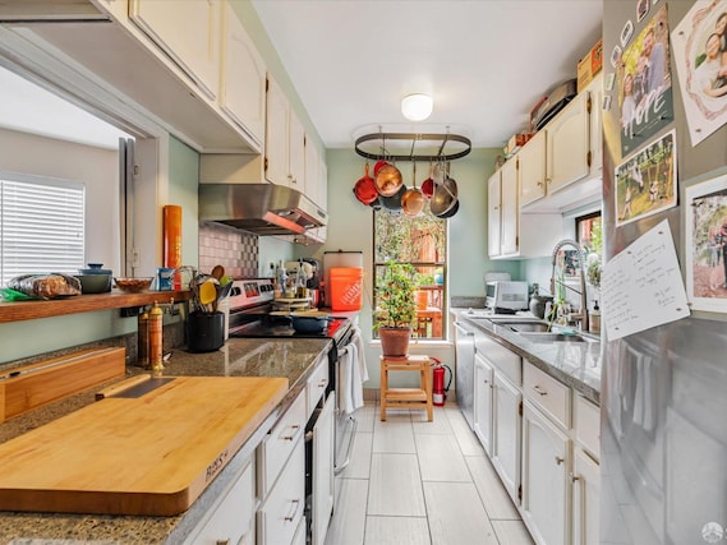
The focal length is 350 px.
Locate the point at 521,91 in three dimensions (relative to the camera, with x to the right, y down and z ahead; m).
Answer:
(1.13, -1.29, 2.46)

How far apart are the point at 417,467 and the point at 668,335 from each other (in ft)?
6.80

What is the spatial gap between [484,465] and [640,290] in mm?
2075

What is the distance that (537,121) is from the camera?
251 centimetres

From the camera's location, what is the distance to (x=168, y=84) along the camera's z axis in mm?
1135

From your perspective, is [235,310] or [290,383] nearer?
[290,383]

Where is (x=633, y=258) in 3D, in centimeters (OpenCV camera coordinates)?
(53, -3, 68)

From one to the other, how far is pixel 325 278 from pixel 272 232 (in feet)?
3.57

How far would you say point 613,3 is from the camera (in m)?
0.78

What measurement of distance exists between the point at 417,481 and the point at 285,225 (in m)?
1.74

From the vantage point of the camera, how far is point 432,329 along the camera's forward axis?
3.70 meters

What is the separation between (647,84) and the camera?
65cm

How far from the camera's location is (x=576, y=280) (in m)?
2.51

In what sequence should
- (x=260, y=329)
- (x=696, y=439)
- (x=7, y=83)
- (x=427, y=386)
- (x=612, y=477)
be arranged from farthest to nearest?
(x=427, y=386), (x=260, y=329), (x=7, y=83), (x=612, y=477), (x=696, y=439)

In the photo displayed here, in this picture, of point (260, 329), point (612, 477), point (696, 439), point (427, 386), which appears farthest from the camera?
point (427, 386)

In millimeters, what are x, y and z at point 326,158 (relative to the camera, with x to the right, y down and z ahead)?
(-371, -1158, 3627)

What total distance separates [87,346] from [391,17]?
194cm

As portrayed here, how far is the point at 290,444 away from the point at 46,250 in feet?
3.64

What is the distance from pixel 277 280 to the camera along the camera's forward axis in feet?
9.88

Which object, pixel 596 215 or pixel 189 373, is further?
pixel 596 215

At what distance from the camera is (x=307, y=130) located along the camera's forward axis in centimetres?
280

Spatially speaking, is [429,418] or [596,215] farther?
[429,418]

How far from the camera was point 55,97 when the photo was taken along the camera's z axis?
1177mm
